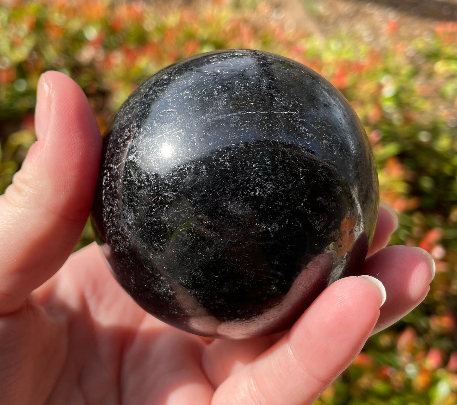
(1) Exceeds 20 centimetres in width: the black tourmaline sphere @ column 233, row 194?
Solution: No
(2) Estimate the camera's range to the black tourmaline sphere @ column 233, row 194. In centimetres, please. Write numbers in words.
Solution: Fourteen centimetres
